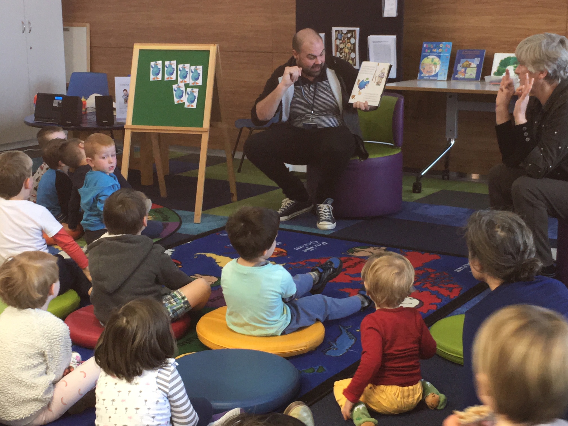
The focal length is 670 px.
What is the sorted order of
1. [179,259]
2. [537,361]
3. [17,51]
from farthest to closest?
[17,51] → [179,259] → [537,361]

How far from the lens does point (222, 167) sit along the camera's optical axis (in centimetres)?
656

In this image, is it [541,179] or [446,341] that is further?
[541,179]

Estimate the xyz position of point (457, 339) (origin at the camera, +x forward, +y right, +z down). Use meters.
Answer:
(2.68, 0.70, 0.51)

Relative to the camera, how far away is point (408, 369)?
7.29 ft

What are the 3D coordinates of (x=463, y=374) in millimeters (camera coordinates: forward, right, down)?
(1960, 528, 477)

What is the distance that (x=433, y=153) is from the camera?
596 cm

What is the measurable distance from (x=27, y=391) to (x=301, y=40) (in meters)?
3.10

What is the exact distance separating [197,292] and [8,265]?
93cm

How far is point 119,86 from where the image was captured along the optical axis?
5441mm

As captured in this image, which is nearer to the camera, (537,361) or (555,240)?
(537,361)

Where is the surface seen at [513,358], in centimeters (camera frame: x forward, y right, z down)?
(110, 38, 24)

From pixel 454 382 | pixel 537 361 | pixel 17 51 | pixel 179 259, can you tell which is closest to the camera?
pixel 537 361

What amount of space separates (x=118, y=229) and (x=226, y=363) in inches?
30.1

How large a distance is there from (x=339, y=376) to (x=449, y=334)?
0.54 m

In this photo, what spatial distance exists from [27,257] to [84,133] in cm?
355

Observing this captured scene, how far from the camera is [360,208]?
468 centimetres

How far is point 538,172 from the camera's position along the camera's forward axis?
10.6 feet

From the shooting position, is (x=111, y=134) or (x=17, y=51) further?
(x=17, y=51)

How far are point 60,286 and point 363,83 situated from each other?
96.1 inches

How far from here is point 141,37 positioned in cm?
742

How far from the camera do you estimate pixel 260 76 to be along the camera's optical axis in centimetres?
673

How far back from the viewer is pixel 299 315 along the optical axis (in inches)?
110
